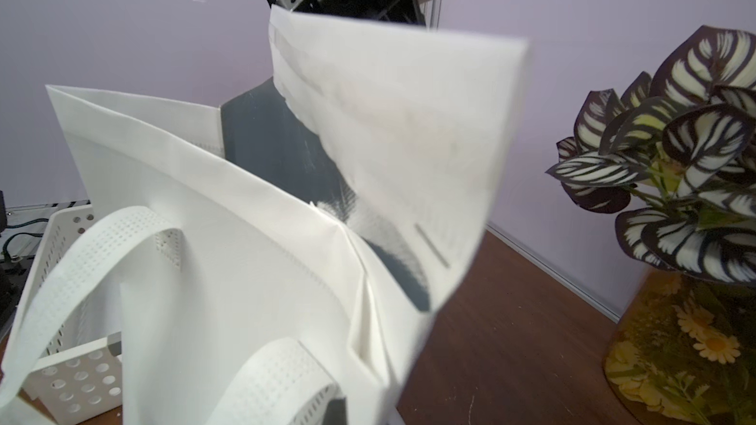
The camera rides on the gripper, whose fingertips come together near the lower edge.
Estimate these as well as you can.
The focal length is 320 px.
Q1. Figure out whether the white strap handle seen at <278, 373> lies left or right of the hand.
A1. left

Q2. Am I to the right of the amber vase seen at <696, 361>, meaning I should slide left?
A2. nope

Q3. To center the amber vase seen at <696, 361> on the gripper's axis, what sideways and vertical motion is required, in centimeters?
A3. 28.1 cm to the right and 11.1 cm down

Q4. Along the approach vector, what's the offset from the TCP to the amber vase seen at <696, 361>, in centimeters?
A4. 12.8 cm

